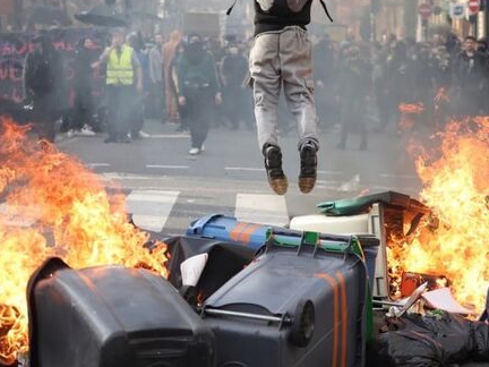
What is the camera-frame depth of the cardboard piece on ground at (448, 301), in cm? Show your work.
Edge pixels: (422, 296), (474, 311)
True size parallel to the image plane ≈ 33.4 cm
Size in the image = sqrt((474 - 422)^2 + (311 - 296)^2) = 54 px
Focal length ≈ 1200 px
Depth = focal length * true size / size in the image = 1200 * 33.4 / 54 = 742.2 cm
